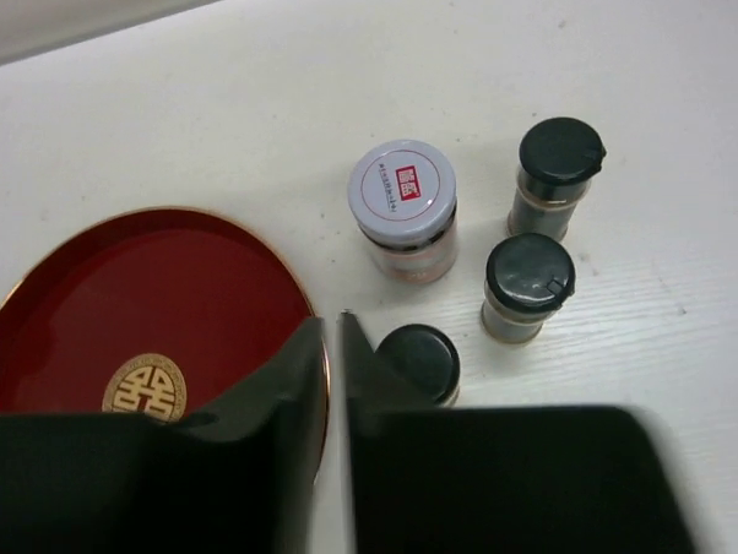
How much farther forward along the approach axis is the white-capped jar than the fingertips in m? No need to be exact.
around 0.13 m

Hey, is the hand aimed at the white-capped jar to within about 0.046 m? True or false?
false

